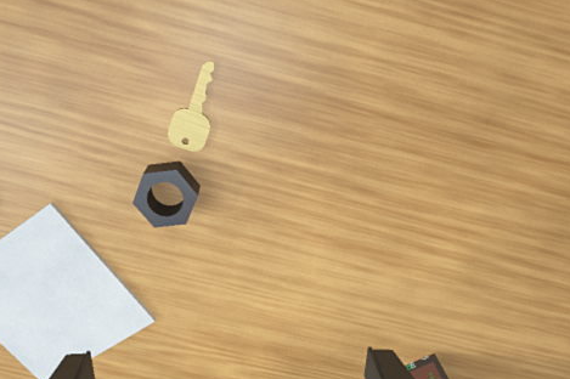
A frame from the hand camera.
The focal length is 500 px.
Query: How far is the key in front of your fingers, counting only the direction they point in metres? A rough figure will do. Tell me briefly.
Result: Approx. 0.16 m.
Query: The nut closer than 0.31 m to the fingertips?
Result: Yes
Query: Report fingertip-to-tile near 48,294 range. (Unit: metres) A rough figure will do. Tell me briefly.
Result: 0.22 m, roughly.
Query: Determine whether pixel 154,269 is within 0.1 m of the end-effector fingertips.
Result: No
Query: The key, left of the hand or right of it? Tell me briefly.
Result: My answer: left.
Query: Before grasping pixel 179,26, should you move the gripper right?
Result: No
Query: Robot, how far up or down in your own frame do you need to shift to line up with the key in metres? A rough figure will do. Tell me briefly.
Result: 0.03 m up.
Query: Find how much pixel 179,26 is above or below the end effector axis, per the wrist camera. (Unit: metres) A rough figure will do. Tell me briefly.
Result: Looks like 0.07 m up.
